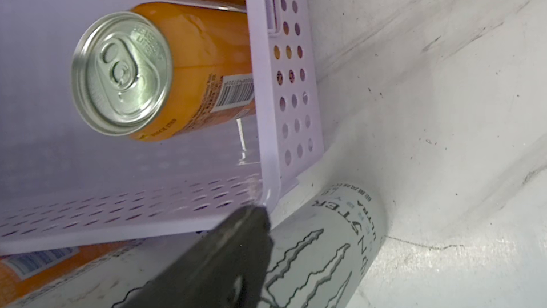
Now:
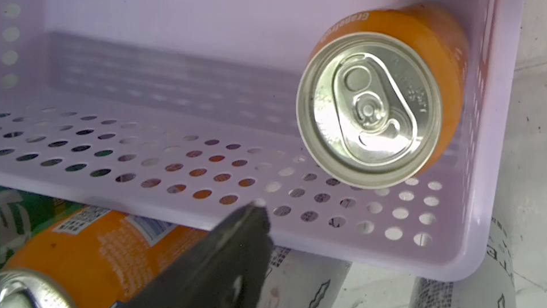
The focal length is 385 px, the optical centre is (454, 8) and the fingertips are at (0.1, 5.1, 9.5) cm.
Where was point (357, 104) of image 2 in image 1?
[113, 71]
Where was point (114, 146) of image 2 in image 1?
[31, 218]
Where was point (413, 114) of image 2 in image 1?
[153, 64]
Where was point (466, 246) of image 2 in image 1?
[265, 184]
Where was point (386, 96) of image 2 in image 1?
[131, 58]
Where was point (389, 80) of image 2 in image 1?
[130, 45]
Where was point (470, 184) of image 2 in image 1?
[257, 125]
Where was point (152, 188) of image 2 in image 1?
[50, 230]
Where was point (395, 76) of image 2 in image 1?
[135, 40]
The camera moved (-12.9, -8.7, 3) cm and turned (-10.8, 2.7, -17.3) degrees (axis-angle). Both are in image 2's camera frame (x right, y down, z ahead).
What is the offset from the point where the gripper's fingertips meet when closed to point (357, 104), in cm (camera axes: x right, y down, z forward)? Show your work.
Match in image 1: (113, 71)
Lens distortion: small
Without the rotation = (113, 71) rotated by (10.8, -2.7, 17.3) degrees = (82, -113)
Shift in x = 82 - 357 = -275 px
Pixels from centre = 82 - 454 = -372 px
Depth = (focal length * move right - pixels from centre * move ahead) / shift = (385 * (-12.9) - (-372) * 3) / (-275) = (-4966.5 - (-1116)) / (-275) = -3850.5 / (-275) = 14.0 cm
Right of the camera ≈ -3.6 cm
Down from the camera ≈ 3.2 cm
Offset = (right, down, depth) - fingertips = (-3.6, 3.2, 14.0) - (0.1, 5.1, 9.5) = (-3.7, -1.9, 4.5) cm
Would the fingertips close on that exact spot? no
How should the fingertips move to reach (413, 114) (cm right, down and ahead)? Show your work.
Match in image 1: (153, 64)
Lens distortion: small
Without the rotation = (153, 64) rotated by (10.8, -2.7, 17.3) degrees = (127, -107)
Shift in x = 127 - 413 = -286 px
Pixels from centre = 127 - 454 = -327 px
Depth = (focal length * move right - pixels from centre * move ahead) / shift = (385 * (-12.9) - (-327) * 3) / (-286) = (-4966.5 - (-981)) / (-286) = -3985.5 / (-286) = 13.9 cm
Right of the camera ≈ -1.5 cm
Down from the camera ≈ 3.6 cm
Offset = (right, down, depth) - fingertips = (-1.5, 3.6, 13.9) - (0.1, 5.1, 9.5) = (-1.6, -1.5, 4.4) cm
Would the fingertips close on that exact spot? no
